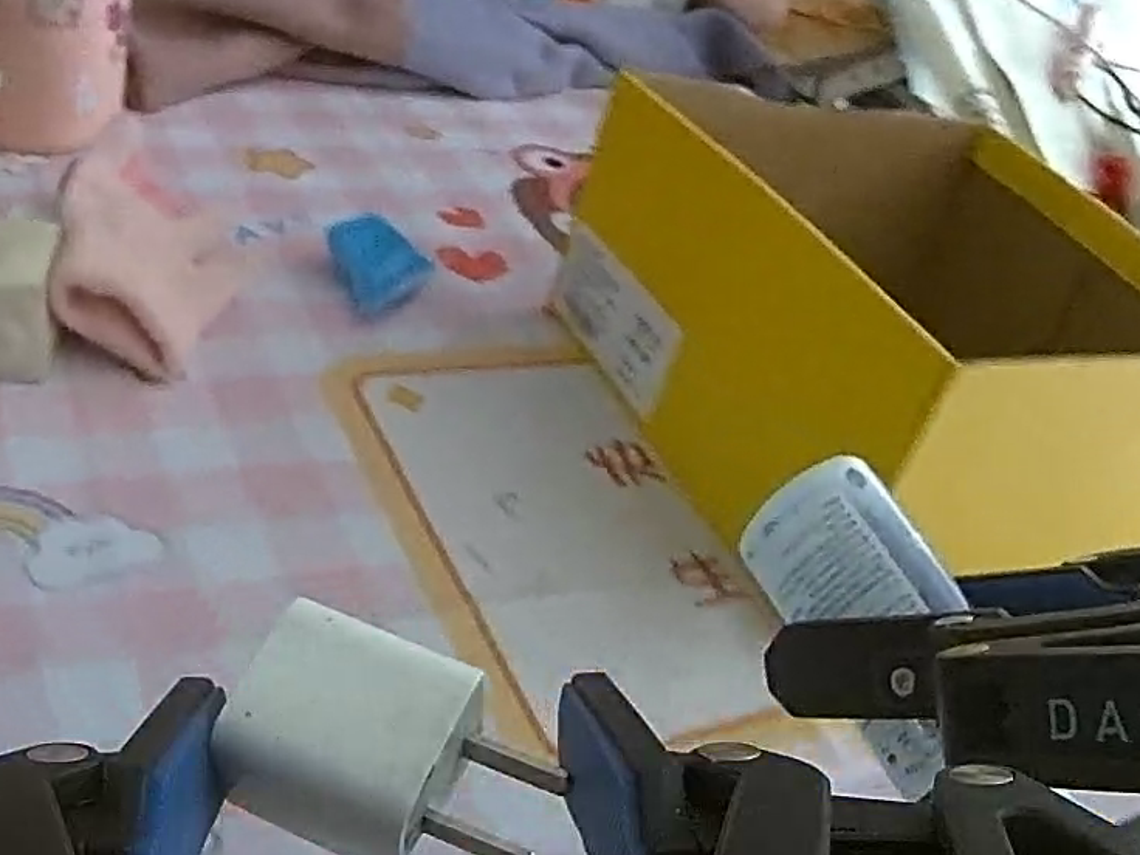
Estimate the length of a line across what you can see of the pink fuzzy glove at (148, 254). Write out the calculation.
Real size ≈ 8.0 cm
Endpoints: (60, 198), (227, 305)
Apparent size = √((227 - 60)² + (305 - 198)²) = 198 px
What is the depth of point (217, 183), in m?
0.56
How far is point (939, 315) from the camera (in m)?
0.58
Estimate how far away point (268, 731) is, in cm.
13.1
